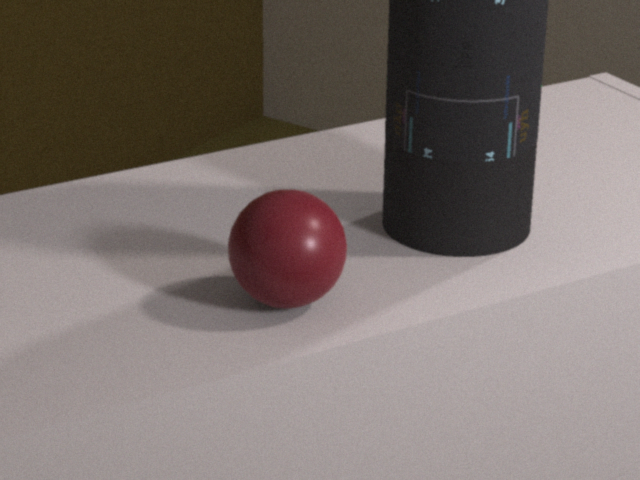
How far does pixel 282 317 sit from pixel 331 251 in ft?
0.105

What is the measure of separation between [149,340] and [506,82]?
163mm

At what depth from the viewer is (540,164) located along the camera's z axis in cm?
68.6

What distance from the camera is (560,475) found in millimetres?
620

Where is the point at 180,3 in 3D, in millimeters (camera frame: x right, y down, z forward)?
(-363, -615, 4011)

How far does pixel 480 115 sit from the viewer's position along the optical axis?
574mm

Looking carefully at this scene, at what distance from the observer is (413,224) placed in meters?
0.601

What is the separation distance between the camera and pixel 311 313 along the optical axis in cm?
55.6

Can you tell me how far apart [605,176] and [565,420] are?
4.79 inches

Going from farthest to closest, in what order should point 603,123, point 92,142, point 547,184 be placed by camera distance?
point 92,142
point 603,123
point 547,184

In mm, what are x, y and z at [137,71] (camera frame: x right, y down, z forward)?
(-466, -430, 3940)

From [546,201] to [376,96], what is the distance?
3.559 meters

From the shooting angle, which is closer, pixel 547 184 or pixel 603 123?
pixel 547 184

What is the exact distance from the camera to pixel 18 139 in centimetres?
364.9

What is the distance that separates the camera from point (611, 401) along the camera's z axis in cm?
61.9

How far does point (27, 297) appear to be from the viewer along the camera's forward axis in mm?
564

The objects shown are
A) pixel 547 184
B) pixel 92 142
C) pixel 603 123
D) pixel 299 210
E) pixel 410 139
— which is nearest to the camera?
pixel 299 210

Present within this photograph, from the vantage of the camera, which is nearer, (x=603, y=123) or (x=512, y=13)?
(x=512, y=13)

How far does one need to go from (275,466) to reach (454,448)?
7.9 centimetres

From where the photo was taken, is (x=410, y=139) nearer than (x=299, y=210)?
No

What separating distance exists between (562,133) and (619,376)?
0.148m

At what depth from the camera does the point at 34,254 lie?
1.958ft

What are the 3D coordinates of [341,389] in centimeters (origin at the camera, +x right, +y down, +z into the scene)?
(0.8, 5.3, 54.2)
